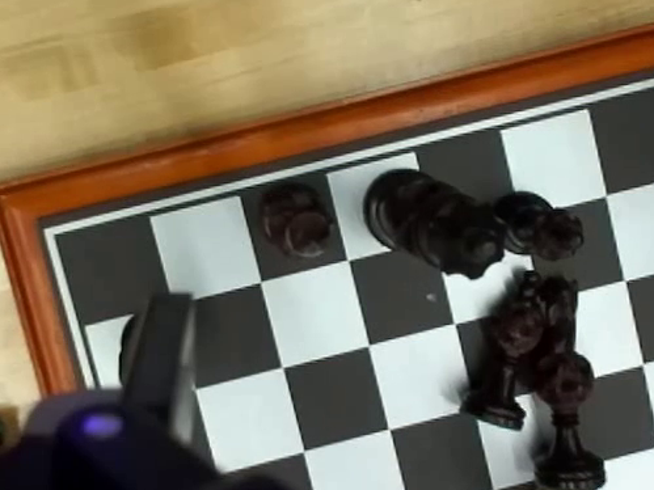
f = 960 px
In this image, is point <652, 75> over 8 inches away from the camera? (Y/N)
Y
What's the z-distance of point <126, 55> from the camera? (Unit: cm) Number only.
42.4
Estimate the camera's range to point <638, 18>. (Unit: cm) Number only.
44.7
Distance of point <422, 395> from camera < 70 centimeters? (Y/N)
Y
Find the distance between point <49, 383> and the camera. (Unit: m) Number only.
0.423
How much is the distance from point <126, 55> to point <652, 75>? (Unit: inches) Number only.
9.2
